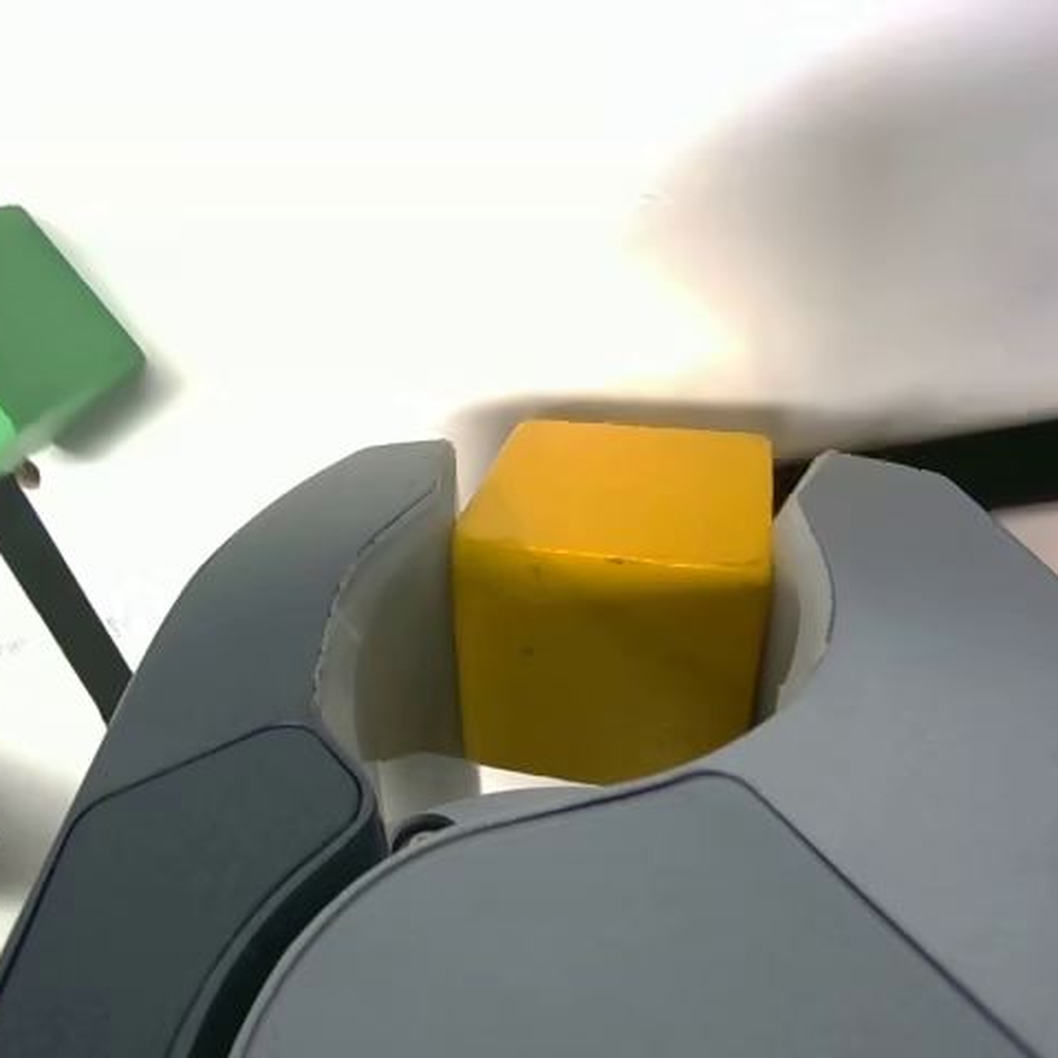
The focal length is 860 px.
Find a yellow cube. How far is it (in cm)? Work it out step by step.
Pixel: (666, 633)
Edge pixels: (454, 594), (766, 613)
Span in pixels = √((766 − 454)² + (613 − 594)²) = 313 px
Physical span ≈ 3.8 cm
Distance = focal length × physical span / span in pixels = 860 × 3.8 / 313 = 10.4 cm
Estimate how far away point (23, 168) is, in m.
0.170
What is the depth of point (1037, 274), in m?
0.132
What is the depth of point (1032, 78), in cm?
12.1
